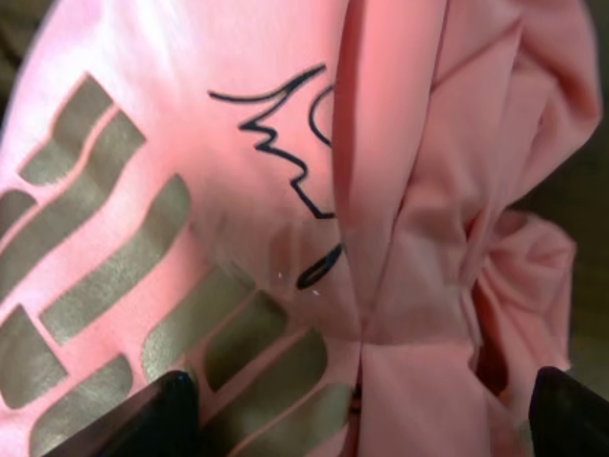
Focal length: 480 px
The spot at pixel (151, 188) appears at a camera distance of 95 mm.
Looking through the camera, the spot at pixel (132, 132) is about 96 mm away.
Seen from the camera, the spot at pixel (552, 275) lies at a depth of 104 mm.
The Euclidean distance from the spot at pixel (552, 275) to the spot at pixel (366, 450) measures 59 mm.
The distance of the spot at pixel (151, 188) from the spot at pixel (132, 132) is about 12 mm.
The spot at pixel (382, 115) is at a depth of 84 mm.
